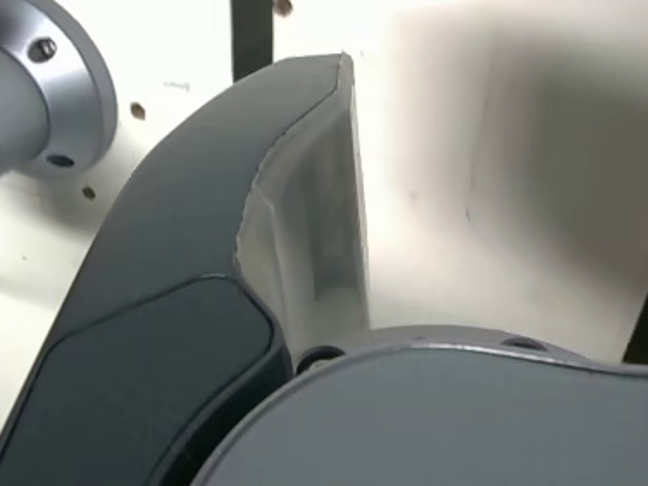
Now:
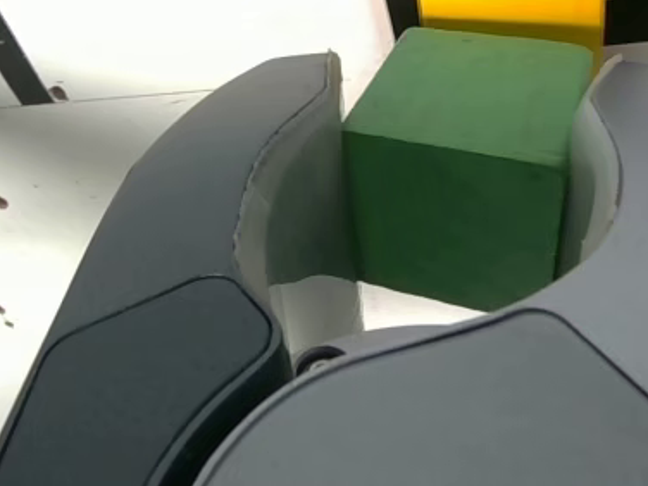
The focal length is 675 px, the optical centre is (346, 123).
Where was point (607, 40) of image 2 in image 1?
out of view
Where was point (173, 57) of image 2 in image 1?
[414, 281]
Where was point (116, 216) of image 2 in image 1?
on the gripper
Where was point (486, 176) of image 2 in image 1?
out of view
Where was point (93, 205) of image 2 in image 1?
hidden
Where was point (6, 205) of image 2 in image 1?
hidden
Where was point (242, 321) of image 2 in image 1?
on the gripper
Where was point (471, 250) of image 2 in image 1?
out of view
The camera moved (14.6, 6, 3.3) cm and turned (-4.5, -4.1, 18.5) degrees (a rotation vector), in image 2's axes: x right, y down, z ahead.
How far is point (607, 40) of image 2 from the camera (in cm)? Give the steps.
In image 1: out of view, so can't triangulate
Depth ≈ 23.6 cm
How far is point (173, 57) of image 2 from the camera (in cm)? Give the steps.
In image 1: (414, 281)
Lens distortion: small
Corrected for the turn = (414, 281) rotated by (4.5, 4.1, -18.5) degrees = (499, 191)
Disparity in x = 499 − 173 = 326 px
Pixels from centre = 499 − 346 = 153 px
Depth = (focal length × move right − pixels from centre × move ahead) / disparity = (675 × 14.6 − 153 × 3.3) / 326 = (9855 − 504.9) / 326 = 9350.1 / 326 = 28.7 cm
